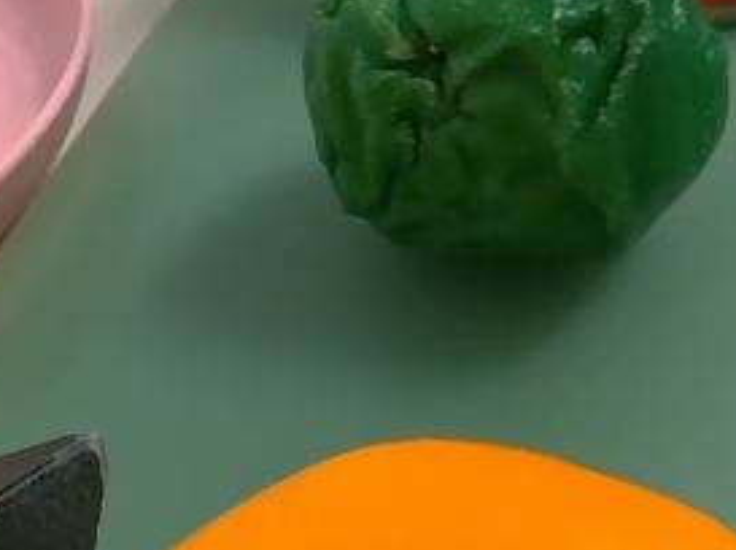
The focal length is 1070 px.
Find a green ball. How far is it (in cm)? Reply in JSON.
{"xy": [513, 68], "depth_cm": 13.6}
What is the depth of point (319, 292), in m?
0.175
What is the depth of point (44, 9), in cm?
23.2
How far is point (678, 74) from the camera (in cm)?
14.1
